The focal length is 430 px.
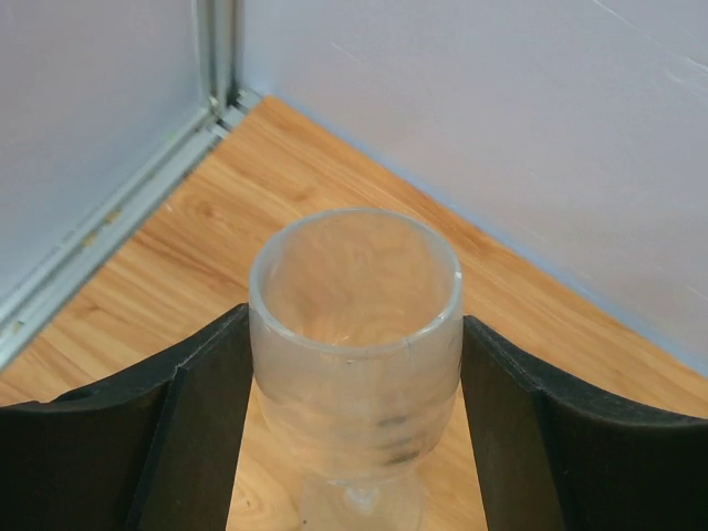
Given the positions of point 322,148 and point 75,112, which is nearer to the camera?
point 75,112

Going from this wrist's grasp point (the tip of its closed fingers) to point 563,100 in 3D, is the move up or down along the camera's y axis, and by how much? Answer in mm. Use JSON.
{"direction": "up", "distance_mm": 146}

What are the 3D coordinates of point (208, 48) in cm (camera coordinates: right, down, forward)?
(-14.7, -21.4, 41.3)

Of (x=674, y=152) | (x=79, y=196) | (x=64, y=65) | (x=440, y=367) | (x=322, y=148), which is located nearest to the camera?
(x=440, y=367)

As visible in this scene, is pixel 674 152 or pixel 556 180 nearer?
pixel 674 152

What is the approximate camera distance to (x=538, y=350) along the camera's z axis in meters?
0.435

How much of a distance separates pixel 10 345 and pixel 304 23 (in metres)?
0.348

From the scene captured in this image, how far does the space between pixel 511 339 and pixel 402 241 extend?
31.7 centimetres

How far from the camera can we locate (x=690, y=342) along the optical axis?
0.462 metres

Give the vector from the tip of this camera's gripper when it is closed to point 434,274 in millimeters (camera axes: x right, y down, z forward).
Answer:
(26, -17, 2)

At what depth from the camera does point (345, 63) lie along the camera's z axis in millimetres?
388

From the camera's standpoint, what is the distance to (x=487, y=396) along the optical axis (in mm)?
116

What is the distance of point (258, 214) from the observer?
407mm

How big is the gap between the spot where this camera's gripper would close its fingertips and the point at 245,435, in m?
0.234

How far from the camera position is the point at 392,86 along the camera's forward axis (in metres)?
0.385

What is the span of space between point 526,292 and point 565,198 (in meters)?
0.111

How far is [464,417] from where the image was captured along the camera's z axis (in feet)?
1.273

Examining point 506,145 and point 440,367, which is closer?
point 440,367

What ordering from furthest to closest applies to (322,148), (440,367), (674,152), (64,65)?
(322,148), (674,152), (64,65), (440,367)

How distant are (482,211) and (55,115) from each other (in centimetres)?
38.0

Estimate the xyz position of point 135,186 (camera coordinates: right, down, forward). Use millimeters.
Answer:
(-209, -77, 397)

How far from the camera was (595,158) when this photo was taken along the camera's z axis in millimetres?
348

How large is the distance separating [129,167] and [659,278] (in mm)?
520

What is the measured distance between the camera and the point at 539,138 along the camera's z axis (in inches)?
14.10

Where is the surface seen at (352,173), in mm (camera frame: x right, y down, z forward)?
(-9, -101, 453)

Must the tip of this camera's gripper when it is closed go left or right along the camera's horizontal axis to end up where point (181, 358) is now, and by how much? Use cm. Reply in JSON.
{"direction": "left", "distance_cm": 4.0}

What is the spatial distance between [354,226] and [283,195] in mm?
281
